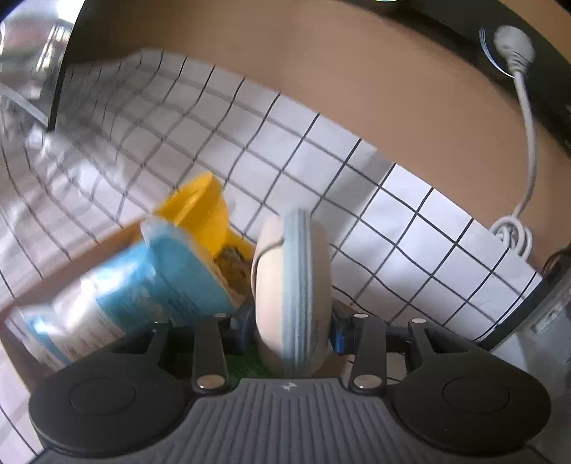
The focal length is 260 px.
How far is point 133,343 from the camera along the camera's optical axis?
2.84 inches

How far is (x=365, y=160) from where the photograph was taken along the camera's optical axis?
262mm

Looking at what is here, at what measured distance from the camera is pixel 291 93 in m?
0.264

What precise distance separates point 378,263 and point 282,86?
0.226 m

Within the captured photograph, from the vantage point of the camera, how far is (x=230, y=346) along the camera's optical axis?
94 millimetres

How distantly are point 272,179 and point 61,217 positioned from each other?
0.224 metres

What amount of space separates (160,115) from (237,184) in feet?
0.493

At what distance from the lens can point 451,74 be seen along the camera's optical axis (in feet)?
0.630

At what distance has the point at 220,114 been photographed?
0.953ft

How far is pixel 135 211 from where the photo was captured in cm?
23.8

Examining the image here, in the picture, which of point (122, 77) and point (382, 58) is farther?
point (122, 77)

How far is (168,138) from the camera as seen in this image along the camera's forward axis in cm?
29.7

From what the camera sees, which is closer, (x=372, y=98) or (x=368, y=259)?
(x=372, y=98)

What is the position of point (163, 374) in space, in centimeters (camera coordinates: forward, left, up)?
(5.7, 2.9, -3.0)

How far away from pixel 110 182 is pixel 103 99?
0.164 metres

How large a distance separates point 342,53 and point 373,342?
286mm

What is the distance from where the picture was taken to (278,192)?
0.963 feet

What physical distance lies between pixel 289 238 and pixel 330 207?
186 millimetres

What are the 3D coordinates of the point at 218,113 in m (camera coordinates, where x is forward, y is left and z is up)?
(0.291, 0.075, 0.166)

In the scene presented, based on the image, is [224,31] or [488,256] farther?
[224,31]

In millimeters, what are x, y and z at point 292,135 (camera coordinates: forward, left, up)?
(275, -13, 126)
